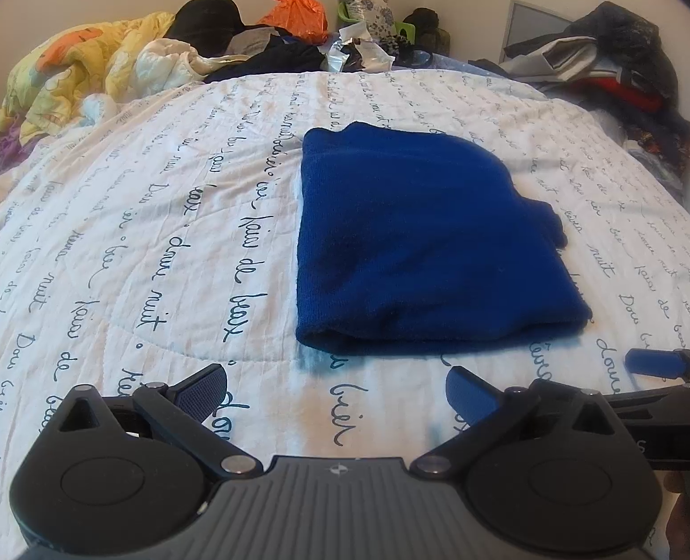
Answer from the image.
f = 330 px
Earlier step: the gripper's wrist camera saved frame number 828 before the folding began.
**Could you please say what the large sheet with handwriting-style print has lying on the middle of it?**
A folded blue fabric item

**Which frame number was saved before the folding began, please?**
Frame 828

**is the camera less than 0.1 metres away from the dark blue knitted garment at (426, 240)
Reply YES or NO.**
NO.

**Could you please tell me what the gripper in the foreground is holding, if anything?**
The gripper's jaws are open and it isn't holding anything.

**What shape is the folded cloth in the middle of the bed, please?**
Roughly rectangular, with a rounded corner

